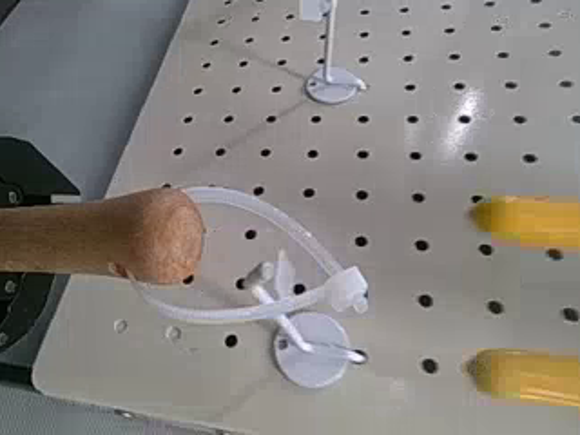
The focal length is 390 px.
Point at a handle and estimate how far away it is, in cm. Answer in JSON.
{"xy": [531, 376], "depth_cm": 8.6}
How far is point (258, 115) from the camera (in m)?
0.261
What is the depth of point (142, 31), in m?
0.393
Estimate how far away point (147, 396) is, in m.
0.177
